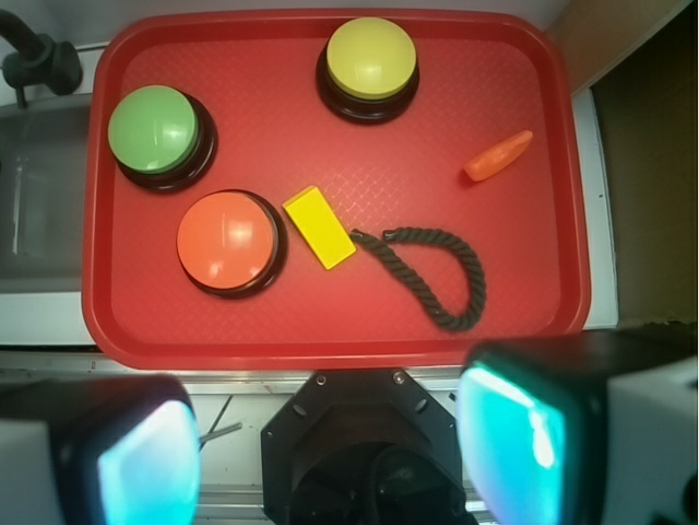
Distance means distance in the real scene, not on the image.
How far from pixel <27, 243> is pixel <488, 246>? About 15.9 inches, straight-line.
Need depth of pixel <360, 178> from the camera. 11.8 inches.
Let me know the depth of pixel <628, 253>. 11.9 inches or so.
